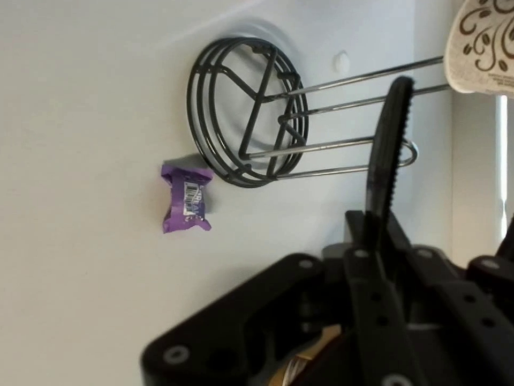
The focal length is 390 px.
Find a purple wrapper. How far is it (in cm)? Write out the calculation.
Position in the image: (189, 180)
Edges: (187, 169), (187, 229)
Apparent size = 229 - 169 = 60 px
Physical size ~ 5.7 cm
Distance = focal length * physical size / apparent size = 390 * 5.7 / 60 = 37.0 cm
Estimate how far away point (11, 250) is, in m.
0.27
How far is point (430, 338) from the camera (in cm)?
9.2
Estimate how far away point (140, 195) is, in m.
0.35
